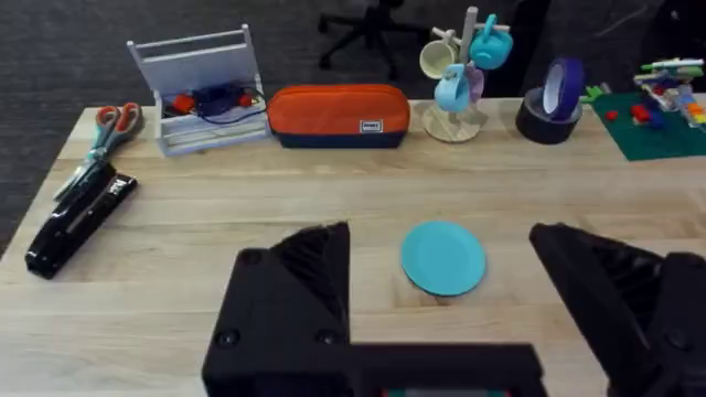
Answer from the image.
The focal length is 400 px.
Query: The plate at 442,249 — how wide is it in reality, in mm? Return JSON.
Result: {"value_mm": 113}
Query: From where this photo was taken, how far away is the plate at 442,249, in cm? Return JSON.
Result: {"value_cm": 56.3}
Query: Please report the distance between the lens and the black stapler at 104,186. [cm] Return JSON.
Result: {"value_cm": 59.4}
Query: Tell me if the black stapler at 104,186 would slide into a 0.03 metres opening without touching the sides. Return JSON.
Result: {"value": false}
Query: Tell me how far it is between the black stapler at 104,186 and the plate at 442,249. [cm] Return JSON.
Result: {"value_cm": 50.2}
